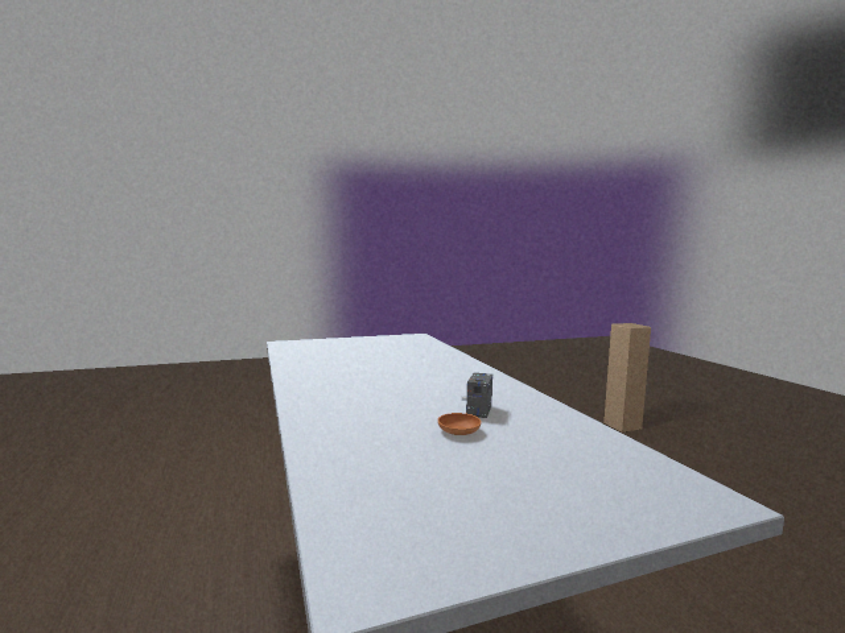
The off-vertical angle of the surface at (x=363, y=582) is 90 degrees.
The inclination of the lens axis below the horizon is 8 degrees.
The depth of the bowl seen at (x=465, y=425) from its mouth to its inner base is 2.1cm.
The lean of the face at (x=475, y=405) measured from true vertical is 0 degrees.
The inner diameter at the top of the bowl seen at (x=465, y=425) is 8.1cm.
